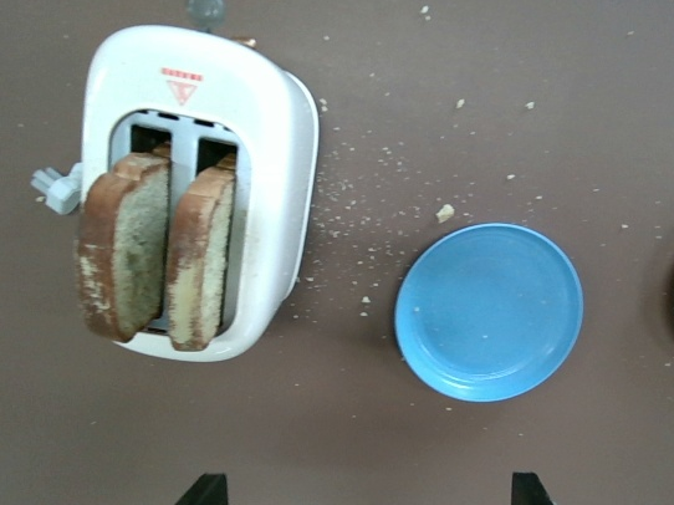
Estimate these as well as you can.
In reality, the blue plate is 19.8 cm wide.
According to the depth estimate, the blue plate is 52.0 cm from the camera.
